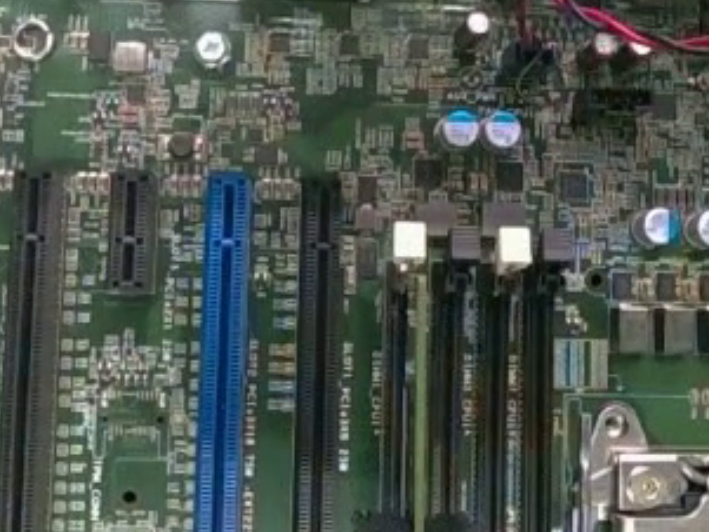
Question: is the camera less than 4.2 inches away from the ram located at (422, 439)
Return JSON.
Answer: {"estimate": false}

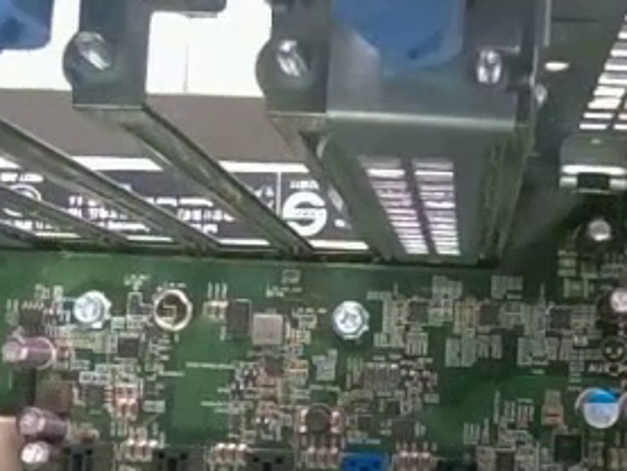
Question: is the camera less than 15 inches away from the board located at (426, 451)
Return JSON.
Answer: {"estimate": true}

